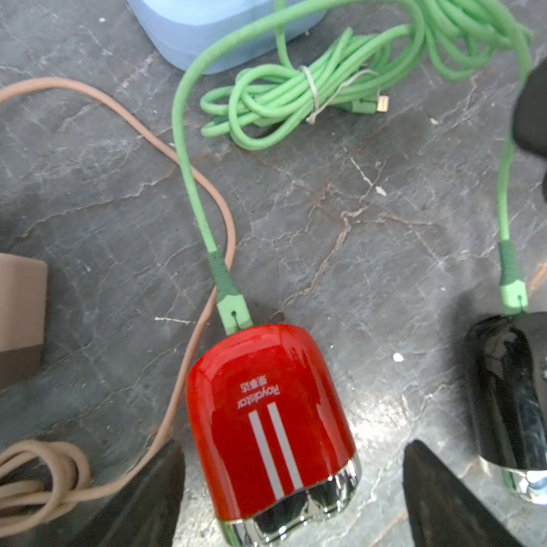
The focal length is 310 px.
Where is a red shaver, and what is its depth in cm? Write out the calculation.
Pixel: (268, 417)
Edge pixels: (198, 456), (343, 412)
Apparent size = sqrt((343 - 198)**2 + (456 - 412)**2) = 152 px
Actual size ~ 5.4 cm
Distance = focal length * actual size / apparent size = 310 * 5.4 / 152 = 11.0 cm
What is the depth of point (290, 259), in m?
0.15
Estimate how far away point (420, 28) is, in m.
0.12
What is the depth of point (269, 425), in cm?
10.7
